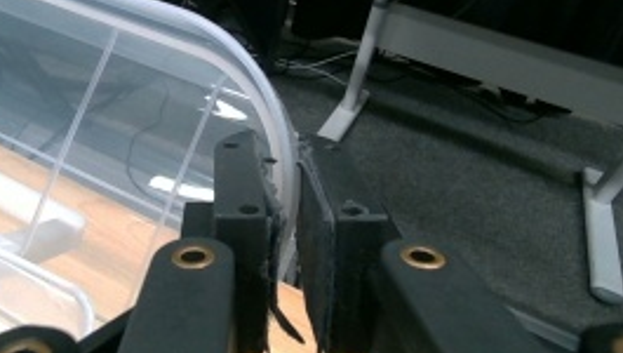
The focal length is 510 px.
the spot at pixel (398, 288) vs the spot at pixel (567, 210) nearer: The spot at pixel (398, 288)
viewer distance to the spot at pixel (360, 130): 5 ft
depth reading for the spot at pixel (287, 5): 6 ft
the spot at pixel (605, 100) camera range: 5 ft
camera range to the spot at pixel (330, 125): 5 ft
